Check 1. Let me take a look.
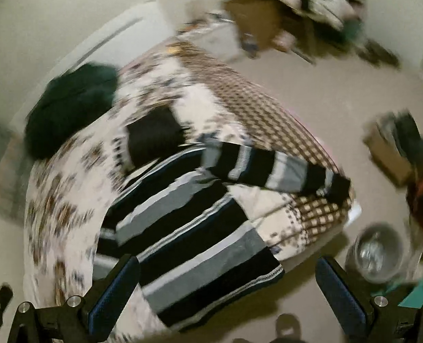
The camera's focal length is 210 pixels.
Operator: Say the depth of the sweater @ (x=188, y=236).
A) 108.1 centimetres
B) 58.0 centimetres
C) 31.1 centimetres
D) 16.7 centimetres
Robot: B)
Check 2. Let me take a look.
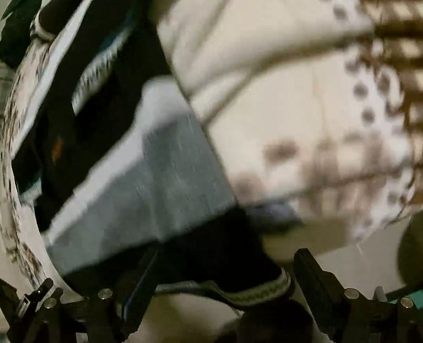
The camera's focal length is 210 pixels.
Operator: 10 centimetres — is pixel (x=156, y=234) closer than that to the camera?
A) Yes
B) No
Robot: B)
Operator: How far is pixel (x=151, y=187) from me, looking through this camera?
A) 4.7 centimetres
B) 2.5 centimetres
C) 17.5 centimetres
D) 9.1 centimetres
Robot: C)
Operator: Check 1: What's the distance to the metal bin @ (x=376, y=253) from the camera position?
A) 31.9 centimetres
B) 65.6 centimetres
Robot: B)
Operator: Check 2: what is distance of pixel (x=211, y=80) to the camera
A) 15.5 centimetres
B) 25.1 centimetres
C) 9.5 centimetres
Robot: A)
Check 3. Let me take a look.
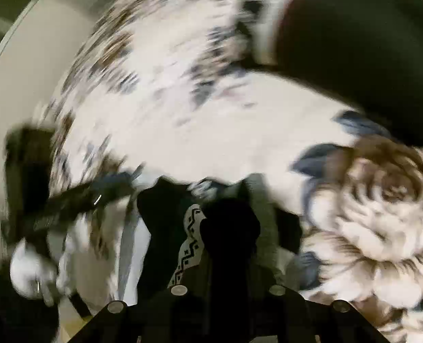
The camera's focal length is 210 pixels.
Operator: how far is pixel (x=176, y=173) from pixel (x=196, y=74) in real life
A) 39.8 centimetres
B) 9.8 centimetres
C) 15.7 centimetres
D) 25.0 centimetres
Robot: C)
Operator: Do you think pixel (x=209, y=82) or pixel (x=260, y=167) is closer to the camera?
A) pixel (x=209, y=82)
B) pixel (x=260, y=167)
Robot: B)
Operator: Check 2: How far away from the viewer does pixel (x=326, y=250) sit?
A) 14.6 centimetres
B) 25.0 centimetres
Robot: A)
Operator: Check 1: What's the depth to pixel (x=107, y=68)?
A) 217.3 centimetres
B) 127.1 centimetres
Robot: B)
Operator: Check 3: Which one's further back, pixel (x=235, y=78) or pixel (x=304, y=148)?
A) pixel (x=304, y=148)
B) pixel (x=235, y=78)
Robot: B)
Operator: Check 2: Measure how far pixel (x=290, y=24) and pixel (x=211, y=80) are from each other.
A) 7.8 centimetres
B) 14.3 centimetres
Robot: A)
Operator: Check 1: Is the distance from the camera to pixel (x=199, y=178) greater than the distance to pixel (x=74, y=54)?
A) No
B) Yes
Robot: A)
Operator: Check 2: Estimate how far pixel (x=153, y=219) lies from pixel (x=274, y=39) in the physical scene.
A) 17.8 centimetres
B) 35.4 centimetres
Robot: A)
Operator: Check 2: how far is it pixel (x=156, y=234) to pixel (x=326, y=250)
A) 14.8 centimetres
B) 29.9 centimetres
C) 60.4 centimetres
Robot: A)
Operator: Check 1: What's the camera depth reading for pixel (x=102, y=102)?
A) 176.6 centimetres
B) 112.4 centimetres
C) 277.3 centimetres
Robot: B)
